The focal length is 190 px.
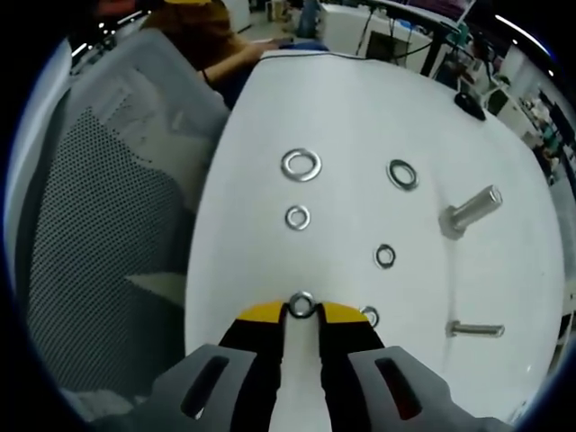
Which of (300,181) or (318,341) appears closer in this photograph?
(318,341)

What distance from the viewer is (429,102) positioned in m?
0.23

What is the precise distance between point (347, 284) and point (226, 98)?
0.57 m

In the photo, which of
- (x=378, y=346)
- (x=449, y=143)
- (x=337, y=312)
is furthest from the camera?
(x=449, y=143)

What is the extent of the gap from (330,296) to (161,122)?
0.711 ft

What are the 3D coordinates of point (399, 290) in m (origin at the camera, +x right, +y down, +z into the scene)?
(0.081, 0.055, 0.125)

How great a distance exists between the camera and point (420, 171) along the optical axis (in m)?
0.17

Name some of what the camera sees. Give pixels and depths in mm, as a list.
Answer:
- small washer (301, 305): 124 mm

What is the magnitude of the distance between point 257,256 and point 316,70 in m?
0.30

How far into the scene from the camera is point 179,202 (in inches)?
6.49

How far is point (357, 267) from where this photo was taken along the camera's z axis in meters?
0.13

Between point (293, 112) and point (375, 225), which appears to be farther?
point (293, 112)

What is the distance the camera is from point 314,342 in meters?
0.11

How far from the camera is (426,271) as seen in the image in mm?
129

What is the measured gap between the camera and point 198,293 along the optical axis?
0.411ft

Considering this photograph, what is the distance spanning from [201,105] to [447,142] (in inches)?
12.79

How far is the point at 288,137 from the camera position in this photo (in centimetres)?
18.0

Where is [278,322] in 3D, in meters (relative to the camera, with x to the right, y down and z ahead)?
(-0.008, 0.049, 0.082)
